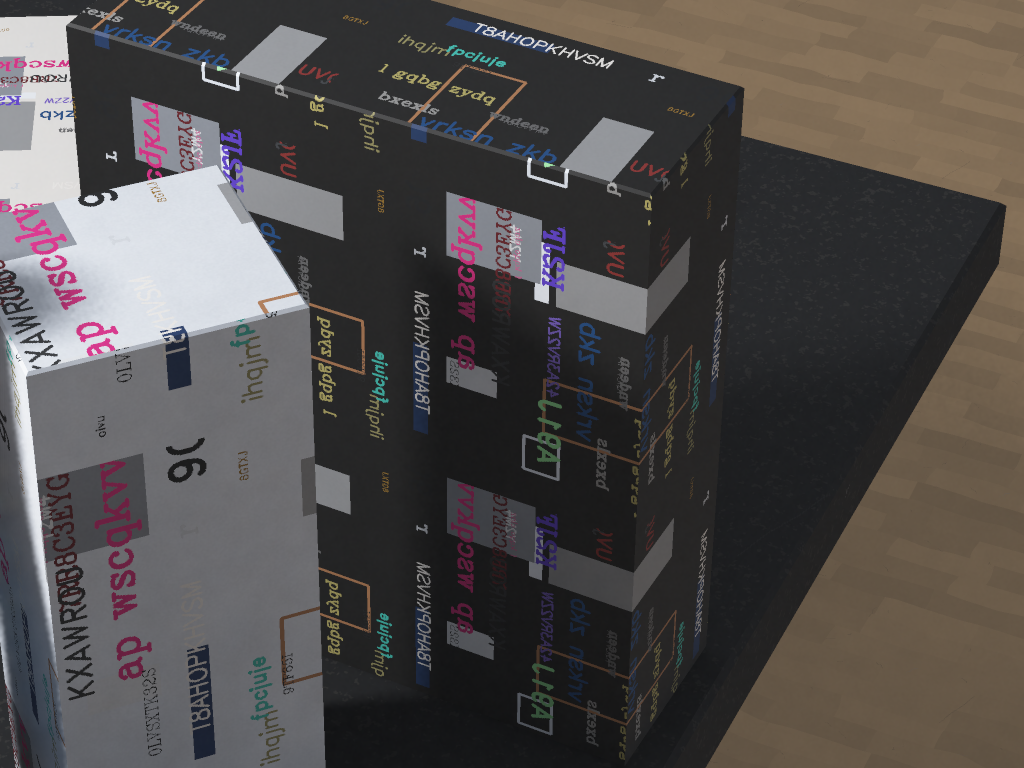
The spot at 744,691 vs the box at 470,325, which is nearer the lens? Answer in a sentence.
Comparing the spot at 744,691 and the box at 470,325, the smaller distance from the camera belongs to the box at 470,325.
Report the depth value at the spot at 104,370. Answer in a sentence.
The image puts the spot at 104,370 at a depth of 0.736 m.
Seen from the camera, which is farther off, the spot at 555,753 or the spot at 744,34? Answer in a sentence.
For the spot at 555,753 versus the spot at 744,34, the deeper object is the spot at 744,34.
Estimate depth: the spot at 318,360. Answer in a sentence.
The spot at 318,360 is at a depth of 0.865 m.
